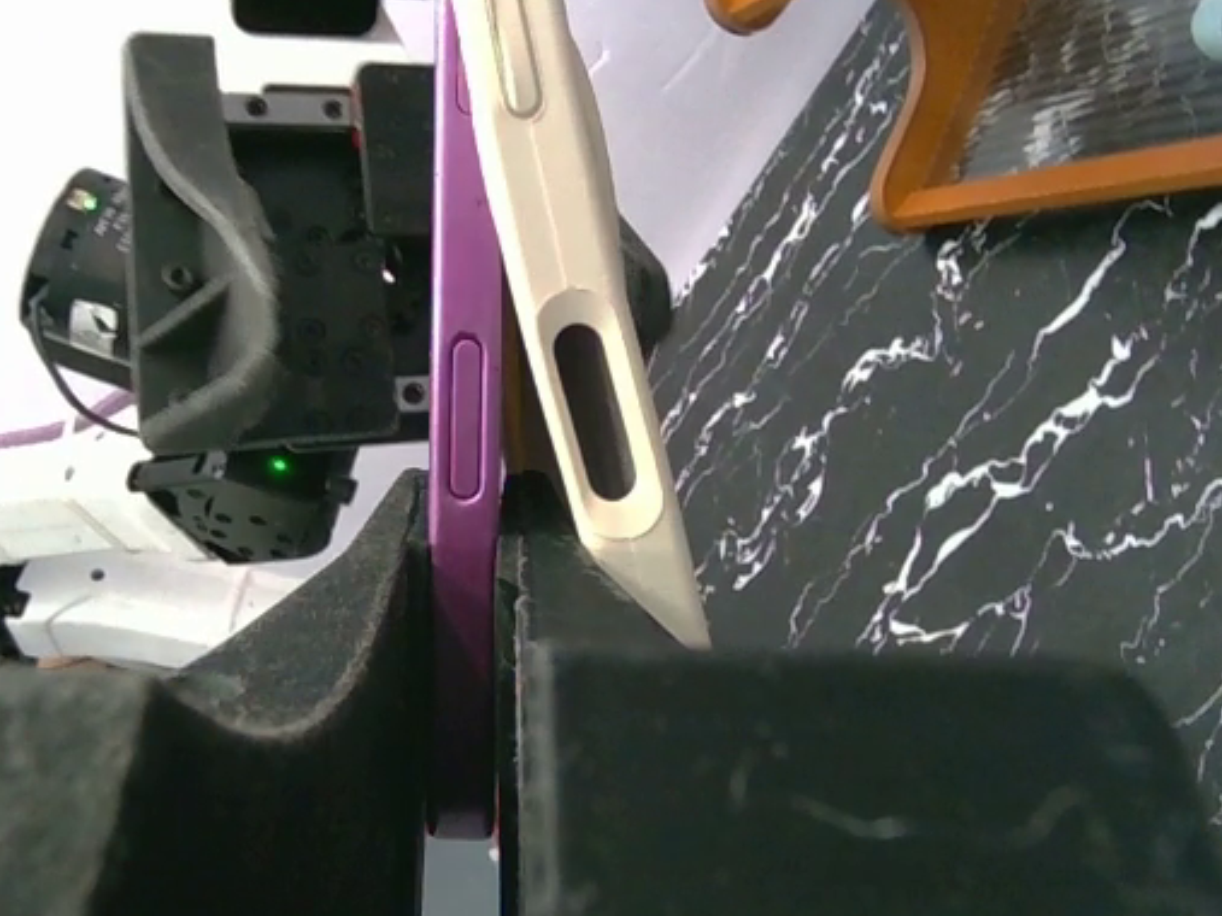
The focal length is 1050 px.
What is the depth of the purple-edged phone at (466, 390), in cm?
11.4
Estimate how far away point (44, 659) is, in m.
0.52
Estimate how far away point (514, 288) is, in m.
0.11
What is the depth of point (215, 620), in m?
0.52
